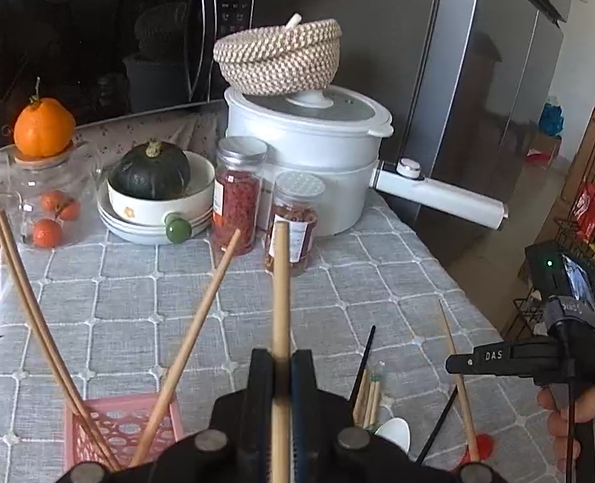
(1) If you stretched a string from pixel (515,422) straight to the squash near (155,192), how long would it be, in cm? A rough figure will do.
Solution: Straight line: 51 centimeters.
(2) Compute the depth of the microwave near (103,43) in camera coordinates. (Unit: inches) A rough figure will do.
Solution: Maybe 19 inches.
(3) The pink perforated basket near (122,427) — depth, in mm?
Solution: About 234 millimeters.
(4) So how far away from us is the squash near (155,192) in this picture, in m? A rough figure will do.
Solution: The squash near (155,192) sits about 0.48 meters away.
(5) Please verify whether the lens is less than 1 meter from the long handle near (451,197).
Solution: Yes.
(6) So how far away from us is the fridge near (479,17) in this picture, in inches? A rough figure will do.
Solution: I'd say 21 inches.
